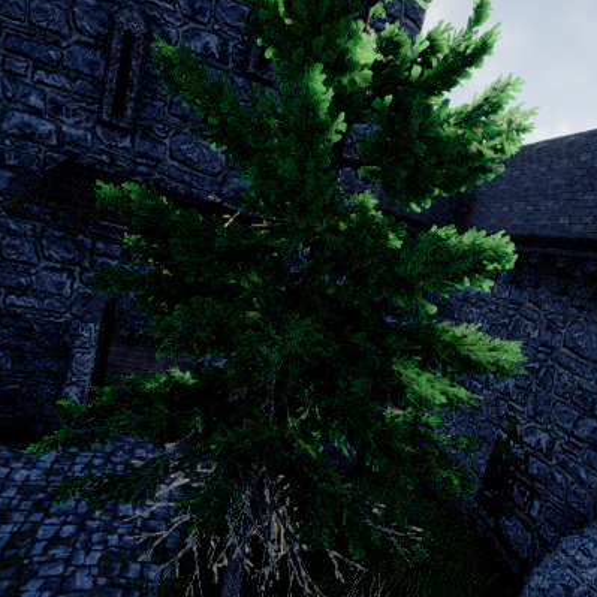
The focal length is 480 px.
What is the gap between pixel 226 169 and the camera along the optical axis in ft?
41.1

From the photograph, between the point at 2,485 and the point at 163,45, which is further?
the point at 2,485

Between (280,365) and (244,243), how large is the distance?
6.32ft

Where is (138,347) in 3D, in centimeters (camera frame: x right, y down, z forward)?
(-611, 206, 1929)

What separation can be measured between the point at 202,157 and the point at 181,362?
28.9ft

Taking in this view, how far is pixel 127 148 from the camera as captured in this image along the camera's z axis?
1208 cm

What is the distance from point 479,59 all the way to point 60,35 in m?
10.2

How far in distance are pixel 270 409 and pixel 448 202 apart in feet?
44.0

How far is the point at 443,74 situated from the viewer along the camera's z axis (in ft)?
15.5

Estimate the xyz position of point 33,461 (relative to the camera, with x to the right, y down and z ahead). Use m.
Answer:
(-5.59, 3.55, 10.50)

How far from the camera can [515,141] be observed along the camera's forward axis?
444cm

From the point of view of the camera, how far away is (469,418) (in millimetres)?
13662

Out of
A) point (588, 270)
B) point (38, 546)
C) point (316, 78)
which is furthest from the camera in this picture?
point (588, 270)

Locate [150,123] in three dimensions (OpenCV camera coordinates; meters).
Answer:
(-3.32, -3.93, 12.10)

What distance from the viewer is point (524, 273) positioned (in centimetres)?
1292

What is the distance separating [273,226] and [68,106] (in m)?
9.32

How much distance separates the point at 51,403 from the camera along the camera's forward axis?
1233 cm

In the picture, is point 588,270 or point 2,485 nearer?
point 2,485

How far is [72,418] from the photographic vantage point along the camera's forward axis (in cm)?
541

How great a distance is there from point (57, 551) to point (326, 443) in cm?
741

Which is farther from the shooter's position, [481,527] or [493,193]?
[493,193]

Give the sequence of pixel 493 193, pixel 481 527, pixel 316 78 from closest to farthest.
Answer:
pixel 316 78 < pixel 481 527 < pixel 493 193

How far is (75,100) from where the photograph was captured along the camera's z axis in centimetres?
1177
